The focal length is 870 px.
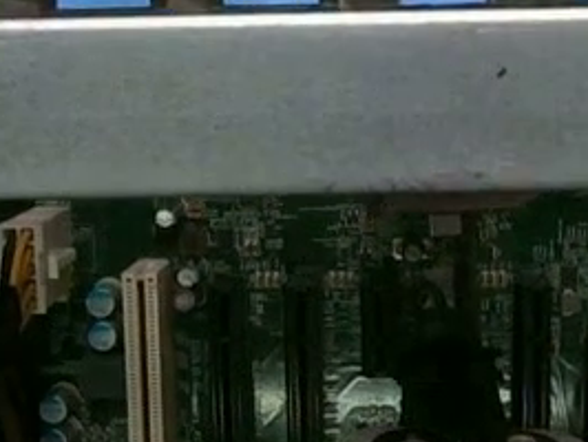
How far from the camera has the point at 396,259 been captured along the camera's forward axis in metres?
0.236

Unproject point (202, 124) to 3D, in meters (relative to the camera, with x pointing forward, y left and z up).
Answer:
(0.082, 0.008, 0.009)

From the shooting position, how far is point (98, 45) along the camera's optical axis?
0.267 feet

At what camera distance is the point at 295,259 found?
0.787 ft

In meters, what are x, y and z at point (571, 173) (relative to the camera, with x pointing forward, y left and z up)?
(0.078, -0.026, 0.004)

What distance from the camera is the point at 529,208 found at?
0.229 m

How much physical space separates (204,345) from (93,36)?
0.570ft

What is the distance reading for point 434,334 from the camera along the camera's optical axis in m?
0.238

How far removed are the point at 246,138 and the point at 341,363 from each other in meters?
0.169

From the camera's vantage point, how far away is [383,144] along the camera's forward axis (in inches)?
3.15

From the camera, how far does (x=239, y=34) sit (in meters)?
0.080

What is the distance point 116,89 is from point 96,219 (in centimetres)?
16.6

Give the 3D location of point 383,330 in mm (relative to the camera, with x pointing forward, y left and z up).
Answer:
(239, -25, -29)

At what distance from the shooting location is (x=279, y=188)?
0.083 metres

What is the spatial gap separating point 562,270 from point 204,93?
171 millimetres

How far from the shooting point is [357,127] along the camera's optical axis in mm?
80
